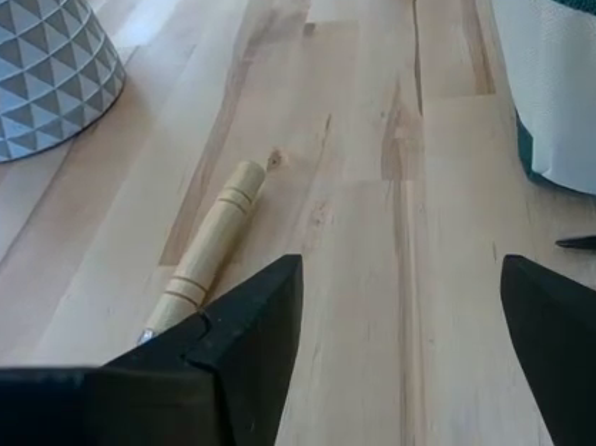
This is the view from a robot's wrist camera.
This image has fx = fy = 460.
If the camera had to dodge the wooden handle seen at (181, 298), which way should it dodge, right or left?
Answer:
right
Of the two sideways gaps around the wooden handle, is the gap to the left border the larger one?
Answer:
no
